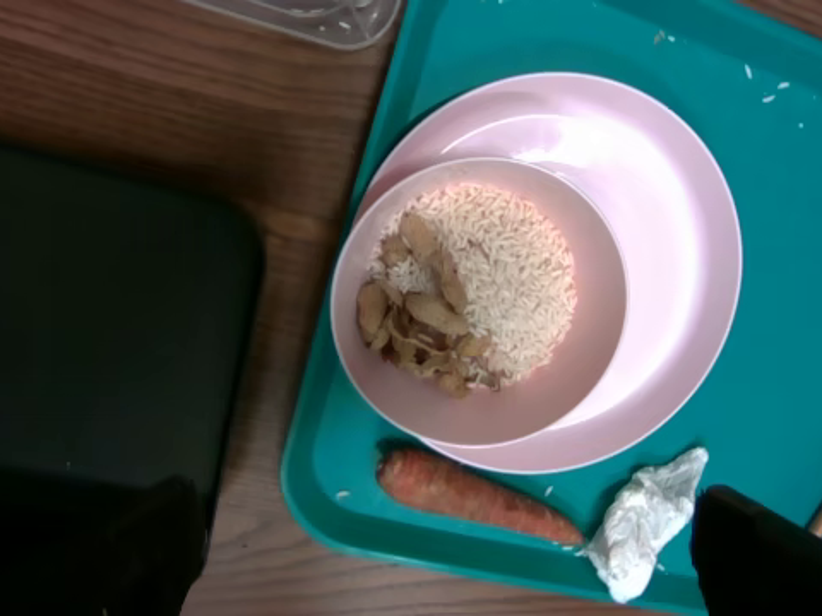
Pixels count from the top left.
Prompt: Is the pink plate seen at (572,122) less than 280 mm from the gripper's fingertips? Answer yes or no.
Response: yes

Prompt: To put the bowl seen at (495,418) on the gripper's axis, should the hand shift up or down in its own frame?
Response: down

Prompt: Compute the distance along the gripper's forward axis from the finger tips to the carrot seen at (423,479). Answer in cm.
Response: 13.1

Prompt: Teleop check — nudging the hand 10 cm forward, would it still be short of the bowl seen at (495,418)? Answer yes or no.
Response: yes

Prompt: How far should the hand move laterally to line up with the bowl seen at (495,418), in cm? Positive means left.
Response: -2.1

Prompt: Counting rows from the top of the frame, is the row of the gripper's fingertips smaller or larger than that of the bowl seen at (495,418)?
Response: larger

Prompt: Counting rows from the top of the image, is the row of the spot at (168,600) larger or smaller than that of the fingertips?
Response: larger

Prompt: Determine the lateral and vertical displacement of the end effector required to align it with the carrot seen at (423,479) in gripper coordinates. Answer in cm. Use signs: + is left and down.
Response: +1.2, +11.7

